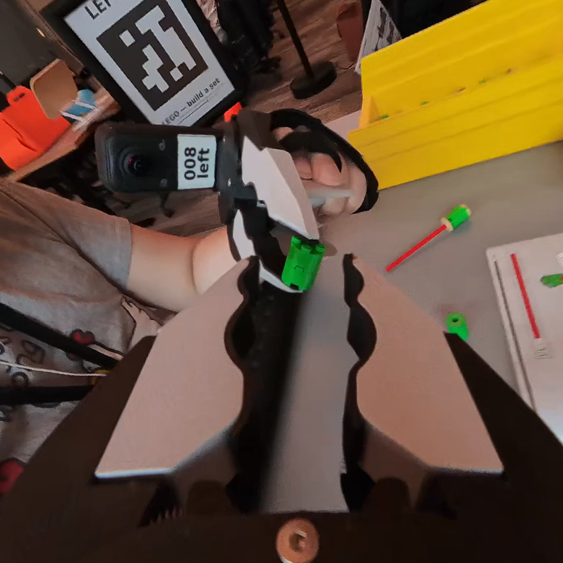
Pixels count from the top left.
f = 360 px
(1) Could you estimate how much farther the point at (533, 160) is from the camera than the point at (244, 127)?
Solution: 17.1 cm
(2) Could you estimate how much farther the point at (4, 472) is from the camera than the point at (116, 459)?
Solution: 22.8 cm
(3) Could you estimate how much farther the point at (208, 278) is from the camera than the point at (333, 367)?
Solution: 11.1 cm
